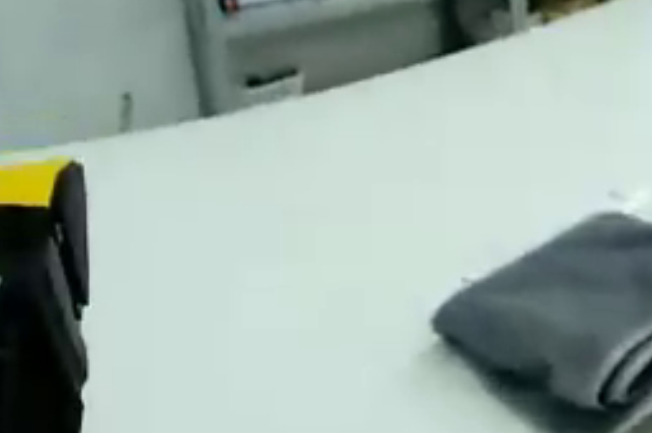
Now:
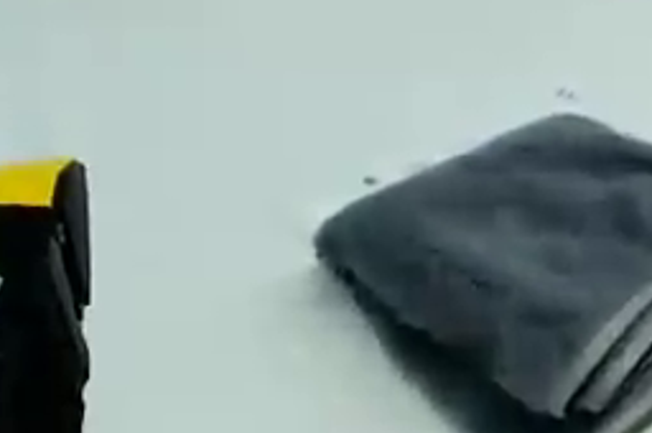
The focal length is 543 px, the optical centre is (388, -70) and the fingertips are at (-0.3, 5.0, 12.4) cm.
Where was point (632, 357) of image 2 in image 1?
[644, 361]
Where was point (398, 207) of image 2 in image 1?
[483, 291]
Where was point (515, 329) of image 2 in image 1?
[561, 353]
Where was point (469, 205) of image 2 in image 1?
[531, 282]
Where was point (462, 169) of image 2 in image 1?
[528, 261]
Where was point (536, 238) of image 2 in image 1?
[578, 297]
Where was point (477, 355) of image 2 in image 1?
[541, 373]
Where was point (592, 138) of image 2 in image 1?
[623, 229]
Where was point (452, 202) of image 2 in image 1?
[519, 282]
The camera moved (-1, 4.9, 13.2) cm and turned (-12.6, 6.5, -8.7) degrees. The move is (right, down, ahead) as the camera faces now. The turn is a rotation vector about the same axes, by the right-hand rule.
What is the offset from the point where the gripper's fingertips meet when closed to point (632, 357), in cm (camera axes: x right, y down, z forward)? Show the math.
Match in image 1: (644, 361)
Lens distortion: too large to triangulate
Depth by eye ≈ 13.8 cm
Right of the camera ≈ 9.0 cm
Down from the camera ≈ 15.8 cm
Offset = (right, down, depth) - fingertips = (9.0, 15.8, 13.8) - (-0.3, 5.0, 12.4) = (9.3, 10.8, 1.4) cm
Between the fingers? no
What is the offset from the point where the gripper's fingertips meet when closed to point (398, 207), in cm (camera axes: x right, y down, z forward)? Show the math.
Match in image 1: (483, 291)
Lens distortion: too large to triangulate
Depth by eye ≈ 23.5 cm
Right of the camera ≈ 0.5 cm
Down from the camera ≈ 13.2 cm
Offset = (right, down, depth) - fingertips = (0.5, 13.2, 23.5) - (-0.3, 5.0, 12.4) = (0.8, 8.2, 11.1) cm
Between the fingers? no
